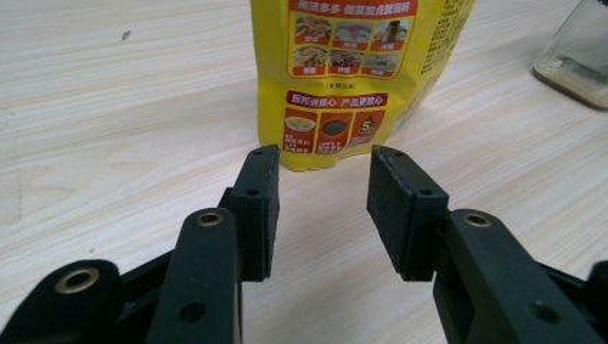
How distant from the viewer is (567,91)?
10.27 inches

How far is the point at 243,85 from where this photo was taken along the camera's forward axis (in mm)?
226

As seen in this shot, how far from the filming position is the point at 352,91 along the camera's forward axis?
0.150 meters

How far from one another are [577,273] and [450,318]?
0.473 ft

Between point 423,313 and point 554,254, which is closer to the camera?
point 423,313

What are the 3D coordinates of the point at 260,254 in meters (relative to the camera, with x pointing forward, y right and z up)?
(0.083, -0.011, -0.022)

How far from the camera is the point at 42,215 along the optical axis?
150mm

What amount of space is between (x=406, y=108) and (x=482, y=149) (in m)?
0.078

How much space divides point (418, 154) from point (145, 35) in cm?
23.4

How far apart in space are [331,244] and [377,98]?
0.077 metres

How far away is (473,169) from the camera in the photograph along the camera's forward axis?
0.648ft

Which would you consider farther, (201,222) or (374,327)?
(374,327)

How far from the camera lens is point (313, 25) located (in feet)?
0.405

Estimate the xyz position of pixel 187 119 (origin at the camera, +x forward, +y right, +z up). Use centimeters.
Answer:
(20.0, -7.4, 3.3)

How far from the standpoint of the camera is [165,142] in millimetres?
186

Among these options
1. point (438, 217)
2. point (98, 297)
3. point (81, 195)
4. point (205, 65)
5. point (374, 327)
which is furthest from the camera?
point (205, 65)

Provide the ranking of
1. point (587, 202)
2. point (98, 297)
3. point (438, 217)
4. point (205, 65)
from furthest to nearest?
point (205, 65)
point (587, 202)
point (438, 217)
point (98, 297)

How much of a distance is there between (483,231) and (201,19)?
289mm

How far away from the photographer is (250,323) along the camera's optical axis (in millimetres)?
130

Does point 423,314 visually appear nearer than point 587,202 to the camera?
Yes

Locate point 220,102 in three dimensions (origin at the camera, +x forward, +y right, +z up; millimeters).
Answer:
(212, -56, 47)

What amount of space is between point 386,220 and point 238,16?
263mm

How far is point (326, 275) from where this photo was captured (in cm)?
14.6
